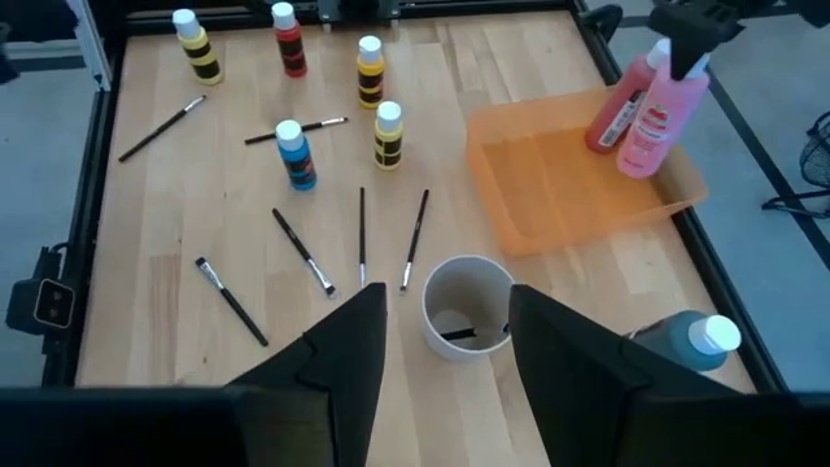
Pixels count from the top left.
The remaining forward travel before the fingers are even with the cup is 294 mm.
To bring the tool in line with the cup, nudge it right.
